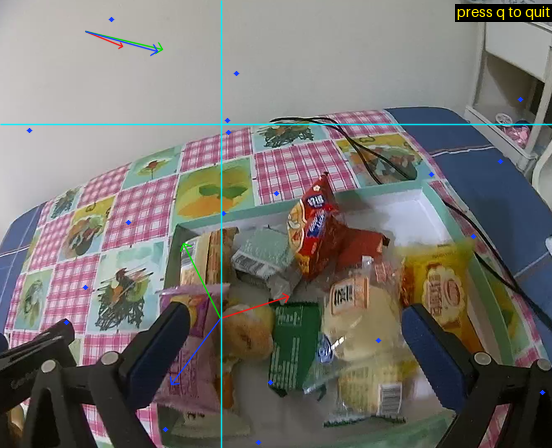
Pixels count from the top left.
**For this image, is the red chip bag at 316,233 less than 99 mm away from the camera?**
No

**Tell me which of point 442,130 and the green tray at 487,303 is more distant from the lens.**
Point 442,130

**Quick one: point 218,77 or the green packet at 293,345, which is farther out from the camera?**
Point 218,77

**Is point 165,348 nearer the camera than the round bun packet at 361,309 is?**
Yes

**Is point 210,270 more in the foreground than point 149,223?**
Yes

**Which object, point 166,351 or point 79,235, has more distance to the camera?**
Point 79,235

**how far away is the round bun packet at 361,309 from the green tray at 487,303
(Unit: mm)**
Around 142 mm

